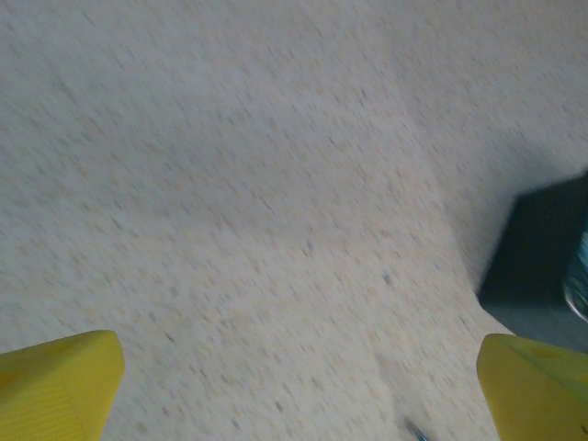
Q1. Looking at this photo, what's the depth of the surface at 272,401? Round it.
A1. 22 centimeters

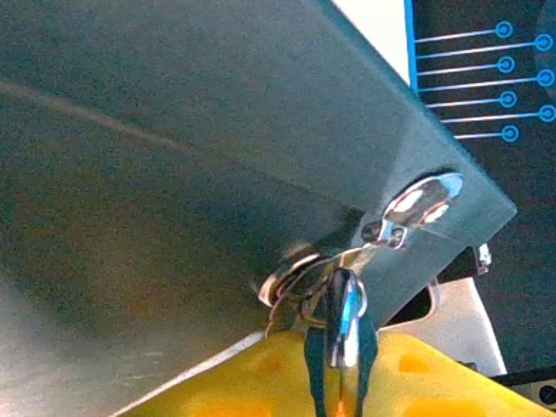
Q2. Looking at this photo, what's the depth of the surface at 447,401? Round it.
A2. 7 centimeters

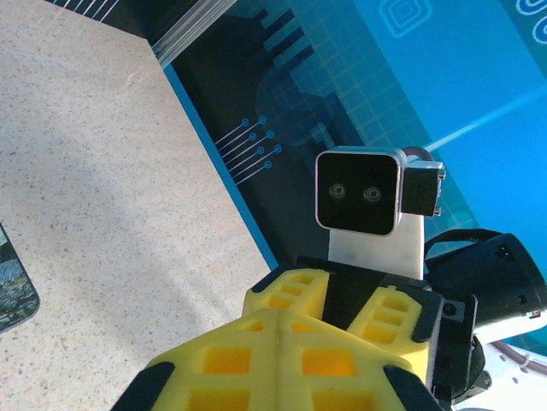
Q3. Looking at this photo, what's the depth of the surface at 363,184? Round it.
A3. 16 centimeters

